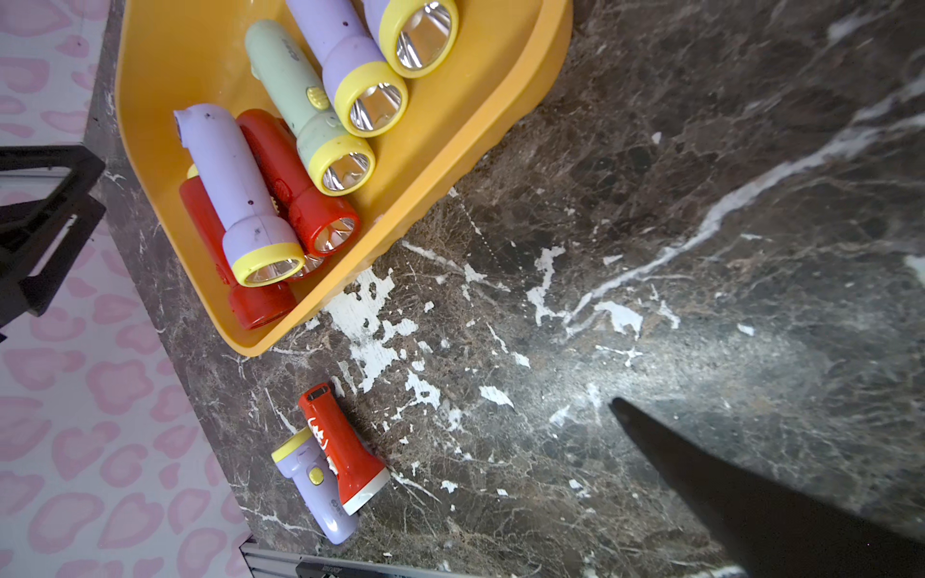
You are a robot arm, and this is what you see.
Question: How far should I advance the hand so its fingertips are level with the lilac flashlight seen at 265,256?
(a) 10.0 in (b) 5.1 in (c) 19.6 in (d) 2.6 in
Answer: (b) 5.1 in

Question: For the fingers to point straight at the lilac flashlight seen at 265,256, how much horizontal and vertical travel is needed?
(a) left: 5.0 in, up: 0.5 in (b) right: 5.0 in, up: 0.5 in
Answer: (a) left: 5.0 in, up: 0.5 in

